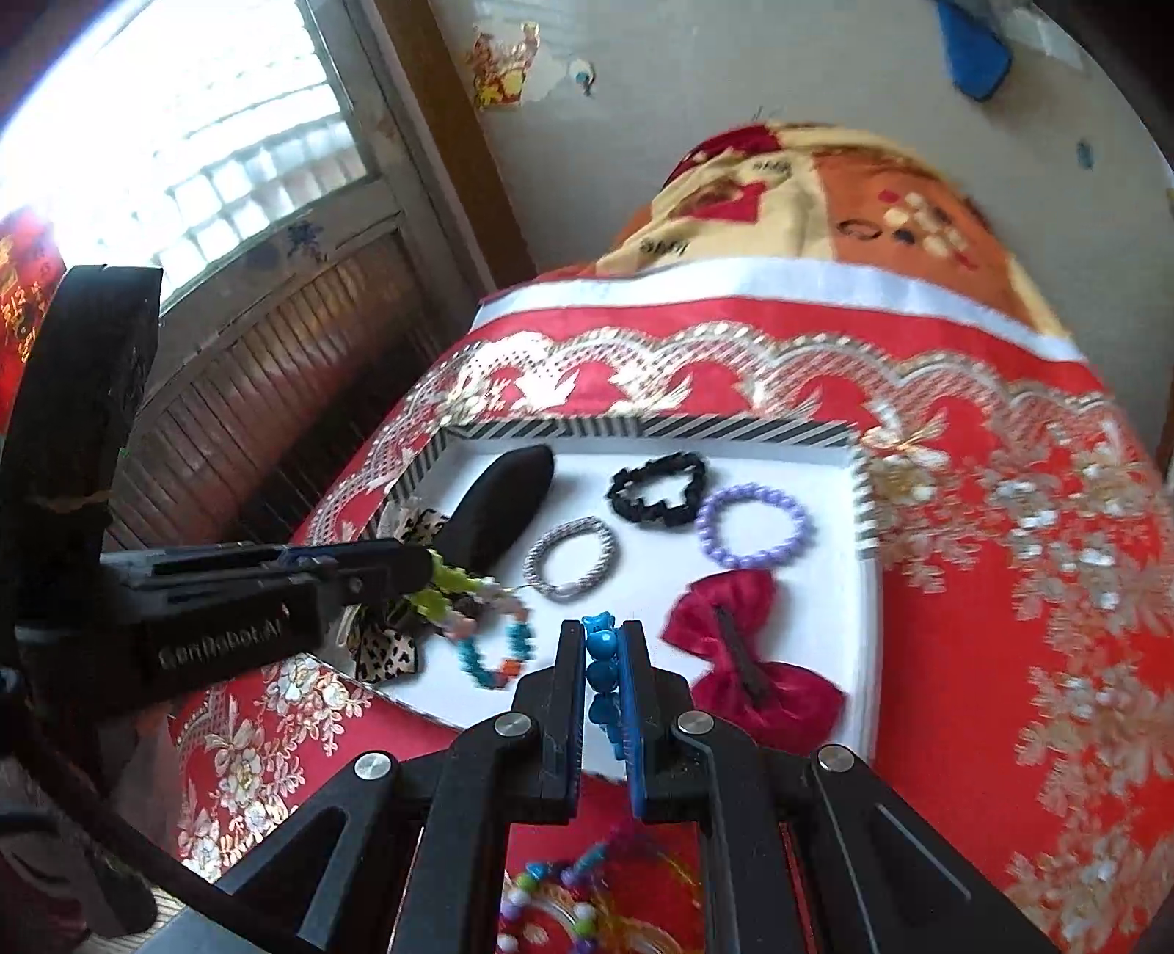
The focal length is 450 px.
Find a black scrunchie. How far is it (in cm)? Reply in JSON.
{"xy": [633, 511], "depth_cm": 28.3}
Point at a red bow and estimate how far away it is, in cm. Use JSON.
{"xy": [789, 707], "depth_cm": 17.4}
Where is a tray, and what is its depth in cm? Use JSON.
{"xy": [825, 624], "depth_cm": 20.8}
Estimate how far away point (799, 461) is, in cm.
27.9
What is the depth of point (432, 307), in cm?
66.2
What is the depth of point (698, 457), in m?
0.289
